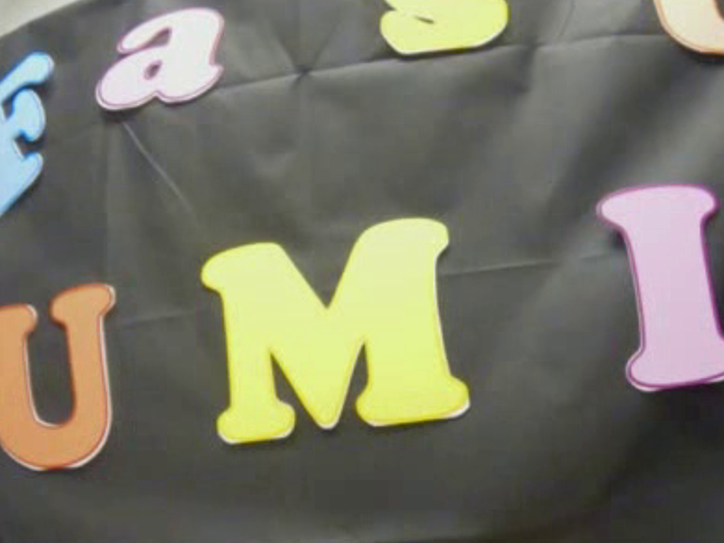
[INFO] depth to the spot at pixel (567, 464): 639 millimetres
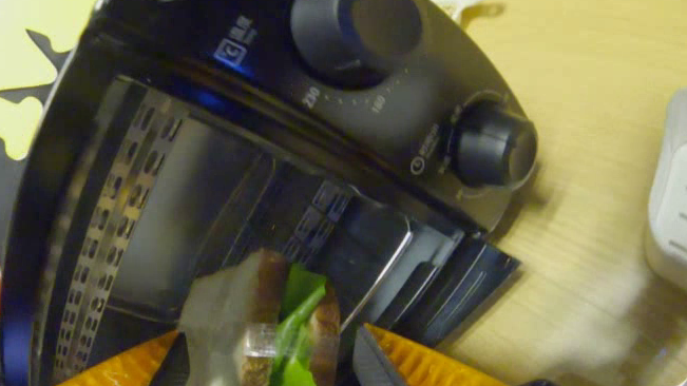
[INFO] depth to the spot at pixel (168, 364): 96 millimetres
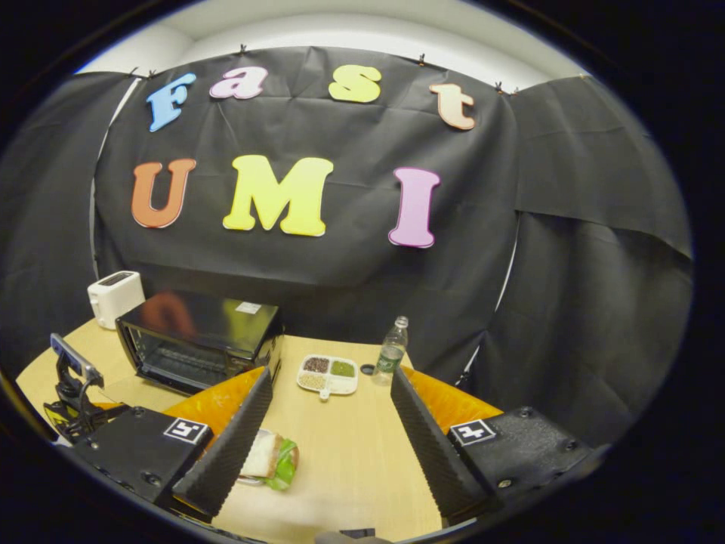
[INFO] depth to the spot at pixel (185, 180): 608 millimetres
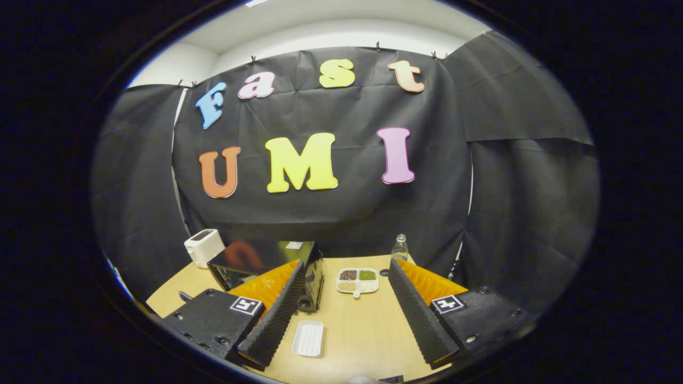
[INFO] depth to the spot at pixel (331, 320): 363 millimetres
